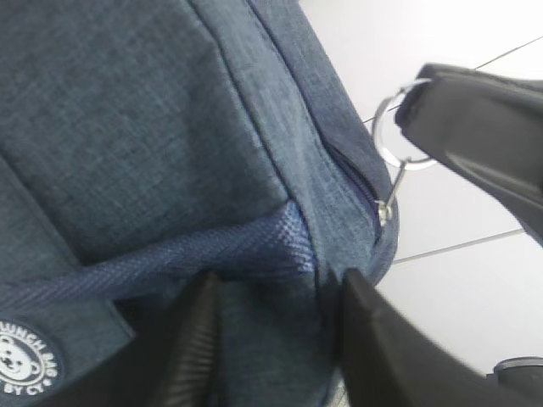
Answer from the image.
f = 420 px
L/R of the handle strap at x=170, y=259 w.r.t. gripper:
Left.
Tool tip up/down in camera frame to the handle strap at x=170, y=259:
Up.
